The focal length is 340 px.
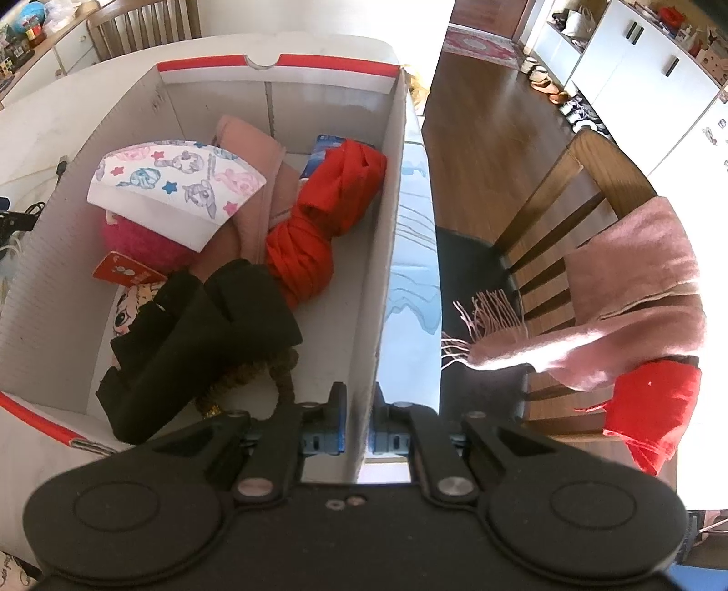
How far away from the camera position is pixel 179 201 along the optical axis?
0.17 metres

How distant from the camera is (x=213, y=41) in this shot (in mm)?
380

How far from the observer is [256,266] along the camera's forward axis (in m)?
0.18

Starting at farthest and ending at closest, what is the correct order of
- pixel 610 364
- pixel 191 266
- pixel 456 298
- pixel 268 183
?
pixel 456 298 → pixel 610 364 → pixel 268 183 → pixel 191 266

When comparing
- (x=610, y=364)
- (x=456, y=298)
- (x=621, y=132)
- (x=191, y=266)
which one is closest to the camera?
(x=191, y=266)

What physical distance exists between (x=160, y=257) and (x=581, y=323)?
52.1 centimetres

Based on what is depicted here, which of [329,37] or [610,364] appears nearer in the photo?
[610,364]

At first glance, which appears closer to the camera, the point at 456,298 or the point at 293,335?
the point at 293,335

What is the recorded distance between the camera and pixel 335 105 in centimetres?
23.8

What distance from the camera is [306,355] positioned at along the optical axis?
8.88 inches

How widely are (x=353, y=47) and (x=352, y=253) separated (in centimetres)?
36.7

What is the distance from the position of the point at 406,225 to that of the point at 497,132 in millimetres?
1578

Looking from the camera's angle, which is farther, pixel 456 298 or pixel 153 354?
pixel 456 298

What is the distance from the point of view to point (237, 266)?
0.18m

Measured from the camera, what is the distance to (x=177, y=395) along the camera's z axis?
15.6 cm

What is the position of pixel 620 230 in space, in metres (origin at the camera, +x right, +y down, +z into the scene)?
(0.355, -0.110, 0.347)

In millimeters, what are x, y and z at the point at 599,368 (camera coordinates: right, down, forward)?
(322, 76, 363)

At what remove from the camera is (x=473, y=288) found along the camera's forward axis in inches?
24.20

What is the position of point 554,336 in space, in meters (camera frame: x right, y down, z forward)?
(0.283, 0.036, 0.428)

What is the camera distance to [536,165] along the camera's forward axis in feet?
4.54

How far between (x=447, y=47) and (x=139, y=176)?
248.3cm

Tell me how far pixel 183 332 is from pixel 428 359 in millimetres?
160

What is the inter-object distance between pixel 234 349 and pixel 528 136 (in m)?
1.89
